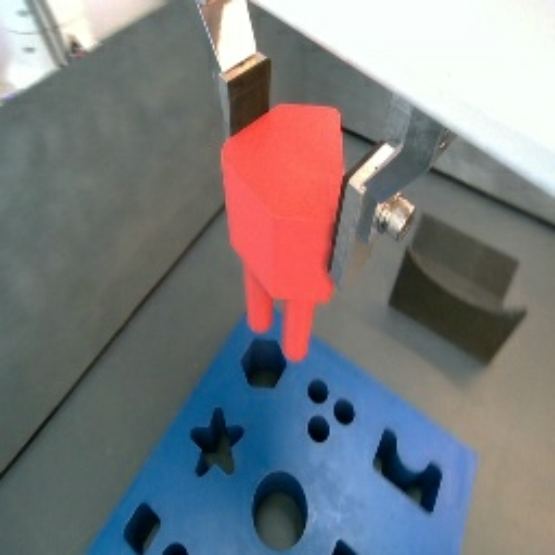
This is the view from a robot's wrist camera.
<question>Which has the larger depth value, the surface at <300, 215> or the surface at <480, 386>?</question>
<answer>I'd go with the surface at <480, 386>.</answer>
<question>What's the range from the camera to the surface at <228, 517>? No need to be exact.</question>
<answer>Depth: 259 mm.</answer>
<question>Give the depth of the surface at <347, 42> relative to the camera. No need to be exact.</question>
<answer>The depth is 79 mm.</answer>
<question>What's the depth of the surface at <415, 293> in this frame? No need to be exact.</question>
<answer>Somewhere near 386 mm.</answer>
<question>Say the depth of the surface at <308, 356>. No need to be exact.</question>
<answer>Estimated at 326 mm.</answer>
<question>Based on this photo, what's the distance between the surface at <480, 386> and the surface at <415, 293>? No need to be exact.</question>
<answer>roughly 100 mm</answer>
